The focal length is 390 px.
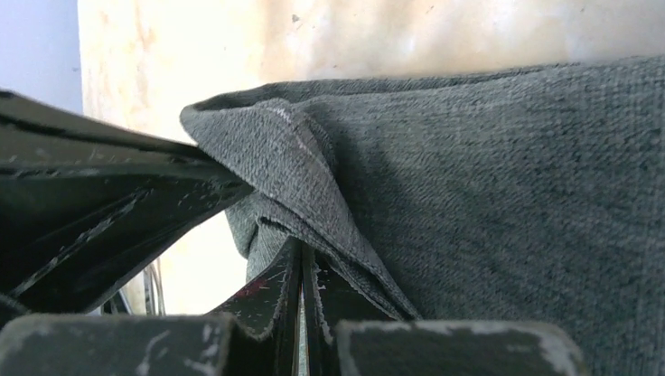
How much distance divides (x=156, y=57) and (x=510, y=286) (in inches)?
11.37

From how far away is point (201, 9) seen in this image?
22.3cm

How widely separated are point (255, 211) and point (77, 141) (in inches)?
2.54

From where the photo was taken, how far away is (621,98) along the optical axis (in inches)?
2.81

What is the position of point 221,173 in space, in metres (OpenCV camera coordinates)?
(-0.038, -0.005, 0.131)

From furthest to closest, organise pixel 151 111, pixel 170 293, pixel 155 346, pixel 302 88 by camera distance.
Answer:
pixel 170 293 → pixel 151 111 → pixel 302 88 → pixel 155 346

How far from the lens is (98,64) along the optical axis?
1.422 ft

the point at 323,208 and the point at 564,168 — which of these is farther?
the point at 323,208

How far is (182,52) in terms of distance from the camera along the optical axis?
25.0 centimetres

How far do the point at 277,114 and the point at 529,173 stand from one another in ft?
0.216

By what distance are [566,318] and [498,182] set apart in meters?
0.032

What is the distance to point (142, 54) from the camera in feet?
1.022

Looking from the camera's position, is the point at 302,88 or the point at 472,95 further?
the point at 302,88

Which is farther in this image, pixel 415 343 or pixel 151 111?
pixel 151 111

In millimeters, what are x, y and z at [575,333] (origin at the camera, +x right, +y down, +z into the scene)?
(51, 31, 84)

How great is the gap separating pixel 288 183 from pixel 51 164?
61 millimetres

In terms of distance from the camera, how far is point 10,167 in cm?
8.7

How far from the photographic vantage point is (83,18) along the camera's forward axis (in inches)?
18.00

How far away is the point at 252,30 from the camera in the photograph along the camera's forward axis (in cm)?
18.7

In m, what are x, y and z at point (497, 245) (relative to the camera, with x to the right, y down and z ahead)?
(0.040, 0.014, 0.097)

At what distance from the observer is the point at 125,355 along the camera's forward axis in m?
0.030

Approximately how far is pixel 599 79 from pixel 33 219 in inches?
5.16

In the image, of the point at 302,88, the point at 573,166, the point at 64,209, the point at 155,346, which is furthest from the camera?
the point at 302,88
